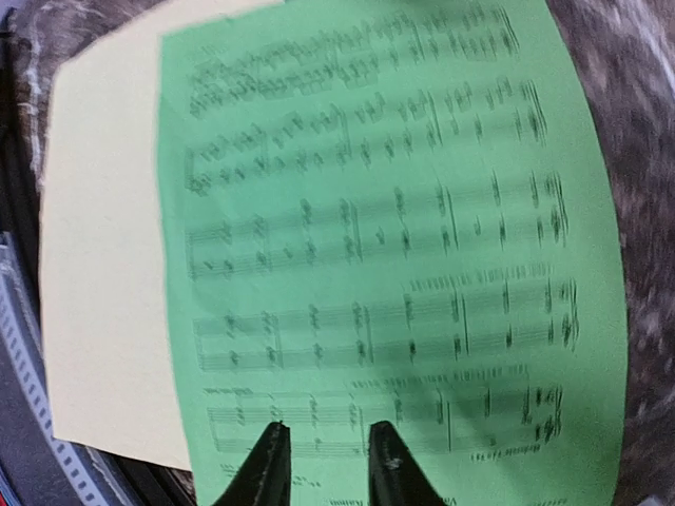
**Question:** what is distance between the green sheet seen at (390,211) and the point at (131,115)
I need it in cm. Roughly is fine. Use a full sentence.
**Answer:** The real-world distance between the green sheet seen at (390,211) and the point at (131,115) is approximately 17 centimetres.

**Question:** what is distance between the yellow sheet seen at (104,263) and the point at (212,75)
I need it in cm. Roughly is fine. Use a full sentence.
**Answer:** The real-world distance between the yellow sheet seen at (104,263) and the point at (212,75) is approximately 12 centimetres.

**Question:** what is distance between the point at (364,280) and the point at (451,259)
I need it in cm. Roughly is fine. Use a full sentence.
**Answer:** The real-world distance between the point at (364,280) and the point at (451,259) is approximately 4 centimetres.

